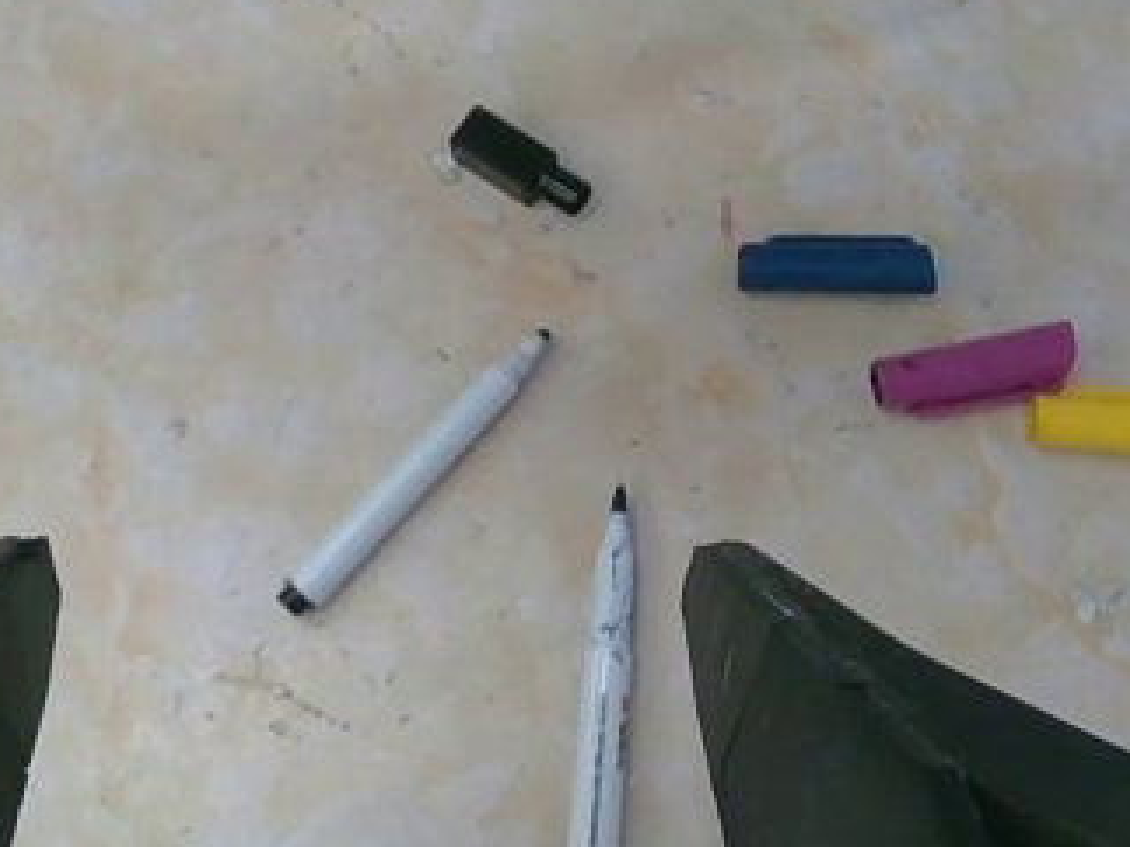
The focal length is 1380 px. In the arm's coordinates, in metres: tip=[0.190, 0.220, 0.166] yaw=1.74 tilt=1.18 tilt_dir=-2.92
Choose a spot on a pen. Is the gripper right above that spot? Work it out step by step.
Pen: at (484, 404)
Going straight down, the gripper lands at: (482, 692)
Error right in the picture ≈ 0.002 m
Error up in the picture ≈ 0.061 m
Picture right, in the arm's axes = (cos(yaw), sin(yaw)) = (cos(1.74), sin(1.74)) = (-0.168, 0.986)
Picture up, in the arm's axes = (-sin(yaw), cos(yaw)) = (-0.986, -0.168)
Move = error right · picture right + error up · picture up = 0.002 · (-0.168, 0.986) + 0.061 · (-0.986, -0.168) = (-0.060, -0.008) m
Target = tip + move = (0.190, 0.220) + (-0.060, -0.008) = (0.130, 0.212) m
Distance to move = √((-0.060)² + (-0.008)²) = 0.061 m
Lined up (within 0.02 m)? 0.061 ≥ 0.02, so no
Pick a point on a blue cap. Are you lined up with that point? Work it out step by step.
Blue cap: at (785, 264)
Going straight down, the gripper lands at: (482, 692)
Error right in the picture ≈ 0.069 m
Error up in the picture ≈ 0.090 m
Picture right, in the arm's axes = (cos(yaw), sin(yaw)) = (cos(1.74), sin(1.74)) = (-0.168, 0.986)
Picture up, in the arm's axes = (-sin(yaw), cos(yaw)) = (-0.986, -0.168)
Move = error right · picture right + error up · picture up = 0.069 · (-0.168, 0.986) + 0.090 · (-0.986, -0.168) = (-0.100, 0.053) m
Target = tip + move = (0.190, 0.220) + (-0.100, 0.053) = (0.090, 0.273) m
Distance to move = √((-0.100)² + 0.053²) = 0.113 m
Lined up (within 0.02 m)? 0.113 ≥ 0.02, so no
